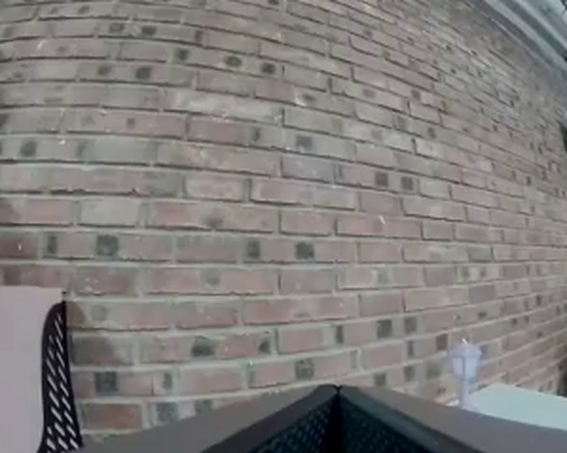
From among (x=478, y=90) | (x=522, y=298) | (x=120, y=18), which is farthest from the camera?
(x=478, y=90)

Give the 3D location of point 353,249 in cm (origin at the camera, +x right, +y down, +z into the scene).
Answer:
(15.1, 4.9, 60.5)

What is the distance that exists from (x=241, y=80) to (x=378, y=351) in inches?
26.63

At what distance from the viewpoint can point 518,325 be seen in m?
0.714

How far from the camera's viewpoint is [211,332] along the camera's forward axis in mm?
502

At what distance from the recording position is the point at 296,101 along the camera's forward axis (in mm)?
638

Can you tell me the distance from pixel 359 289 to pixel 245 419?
552 mm

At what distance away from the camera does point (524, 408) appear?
46.3cm

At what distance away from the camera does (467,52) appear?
91.0 cm

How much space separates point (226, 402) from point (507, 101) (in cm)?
143.4

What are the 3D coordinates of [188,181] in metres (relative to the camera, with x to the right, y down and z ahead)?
(-0.180, -0.086, 0.544)

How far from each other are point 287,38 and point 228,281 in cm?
60.1

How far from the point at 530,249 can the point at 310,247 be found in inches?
33.99

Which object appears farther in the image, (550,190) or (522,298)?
(550,190)

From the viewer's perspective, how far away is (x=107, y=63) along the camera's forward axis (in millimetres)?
541

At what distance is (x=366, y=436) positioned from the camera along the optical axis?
7.1 centimetres

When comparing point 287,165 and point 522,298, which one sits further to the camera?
point 522,298

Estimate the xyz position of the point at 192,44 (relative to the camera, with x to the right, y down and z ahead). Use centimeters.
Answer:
(-21.8, -40.8, 59.7)

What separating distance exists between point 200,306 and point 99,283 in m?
0.182

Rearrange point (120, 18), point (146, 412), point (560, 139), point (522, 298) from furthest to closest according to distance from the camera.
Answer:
point (560, 139) > point (522, 298) > point (120, 18) > point (146, 412)

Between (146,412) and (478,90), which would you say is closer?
(146,412)

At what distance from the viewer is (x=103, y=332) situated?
0.456 m

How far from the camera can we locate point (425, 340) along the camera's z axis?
0.610 meters
